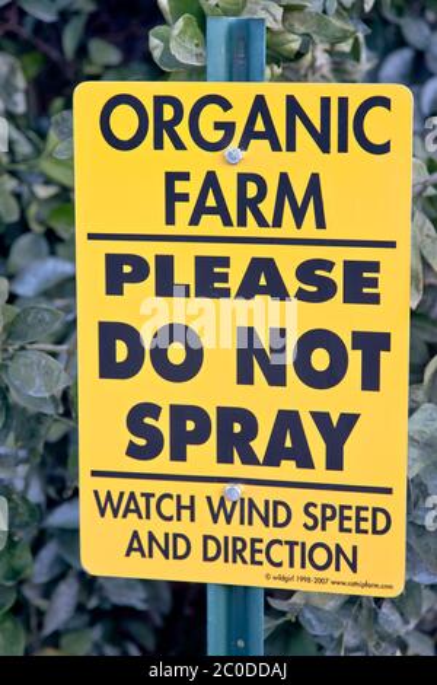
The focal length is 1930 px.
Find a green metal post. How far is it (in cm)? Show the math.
Location: (233, 602)
Edge pixels: (233, 21), (233, 655)
Size in the image = 655 - 21 = 634 px
Physical size ≈ 55.6 cm
Depth = focal length · physical size / size in the image = 1930 · 55.6 / 634 = 169.3 cm
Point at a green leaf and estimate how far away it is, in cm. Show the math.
Location: (319, 25)
Edge pixels: (284, 19), (356, 32)
Size in the image = √((356 - 284)² + (32 - 19)²) = 73 px
Physical size ≈ 7.0 cm
Depth = focal length · physical size / size in the image = 1930 · 7.0 / 73 = 185.1 cm
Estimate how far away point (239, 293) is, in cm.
163.8
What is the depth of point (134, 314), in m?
1.664
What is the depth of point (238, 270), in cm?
163.3
